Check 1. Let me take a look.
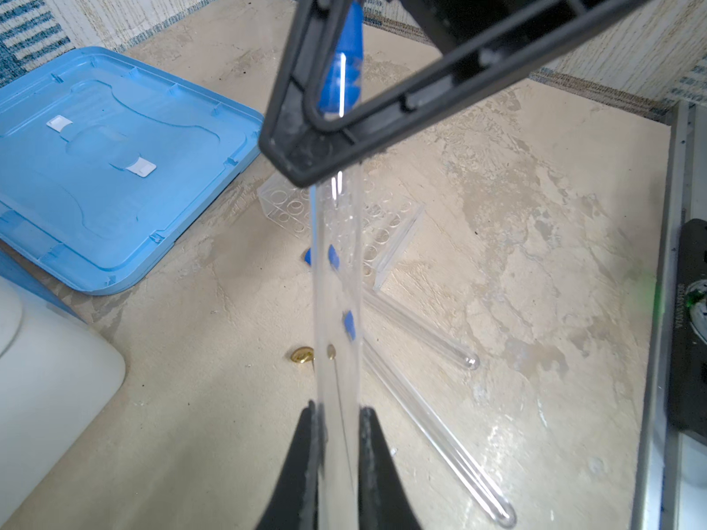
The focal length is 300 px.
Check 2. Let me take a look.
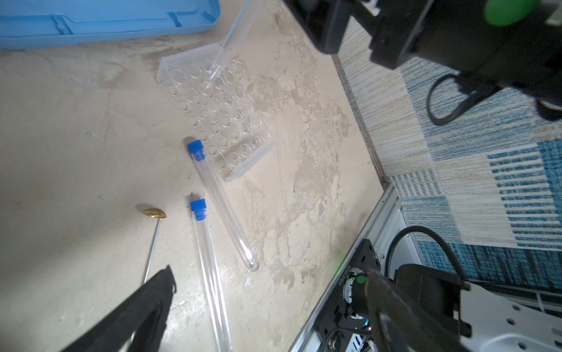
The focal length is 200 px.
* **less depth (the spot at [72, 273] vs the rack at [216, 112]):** the spot at [72, 273]
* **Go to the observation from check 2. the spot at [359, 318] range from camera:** 12.8 inches
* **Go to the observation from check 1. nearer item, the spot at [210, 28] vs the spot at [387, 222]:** the spot at [387, 222]
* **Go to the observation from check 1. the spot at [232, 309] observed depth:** 9.8 inches
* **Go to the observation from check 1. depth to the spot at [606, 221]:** 12.0 inches
